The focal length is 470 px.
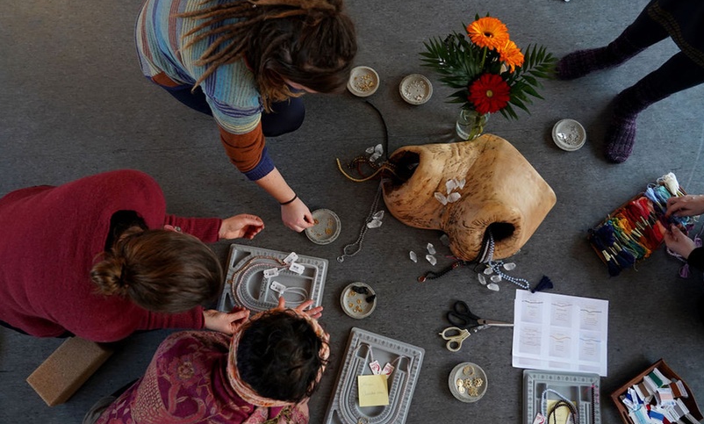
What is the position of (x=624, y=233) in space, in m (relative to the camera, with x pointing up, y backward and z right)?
(-0.09, -1.94, 1.13)

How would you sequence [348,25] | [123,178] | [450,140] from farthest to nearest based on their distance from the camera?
[450,140] → [123,178] → [348,25]

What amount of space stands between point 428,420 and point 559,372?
0.55m

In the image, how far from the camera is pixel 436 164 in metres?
1.74

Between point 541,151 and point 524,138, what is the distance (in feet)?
0.31

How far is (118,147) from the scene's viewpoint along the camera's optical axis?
2.05 meters

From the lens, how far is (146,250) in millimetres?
1050

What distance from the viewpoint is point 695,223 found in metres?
2.02

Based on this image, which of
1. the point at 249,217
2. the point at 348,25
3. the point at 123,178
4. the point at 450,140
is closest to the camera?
the point at 348,25

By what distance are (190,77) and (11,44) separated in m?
1.49

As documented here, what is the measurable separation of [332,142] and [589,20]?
1387 millimetres

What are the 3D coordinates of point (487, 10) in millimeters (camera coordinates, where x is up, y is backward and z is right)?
(969, -2249, 654)

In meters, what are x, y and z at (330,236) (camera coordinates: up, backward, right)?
(-0.10, -1.94, -0.09)

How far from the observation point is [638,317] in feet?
6.35

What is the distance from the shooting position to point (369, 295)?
1888 millimetres

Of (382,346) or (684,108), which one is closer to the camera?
(382,346)

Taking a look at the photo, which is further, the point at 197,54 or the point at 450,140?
the point at 450,140

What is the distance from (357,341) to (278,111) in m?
0.93

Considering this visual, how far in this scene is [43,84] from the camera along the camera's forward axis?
2116 millimetres

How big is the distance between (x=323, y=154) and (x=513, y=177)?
2.64ft

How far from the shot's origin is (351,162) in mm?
2021

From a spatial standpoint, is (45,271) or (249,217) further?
(249,217)

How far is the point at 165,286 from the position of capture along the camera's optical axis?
41.1 inches
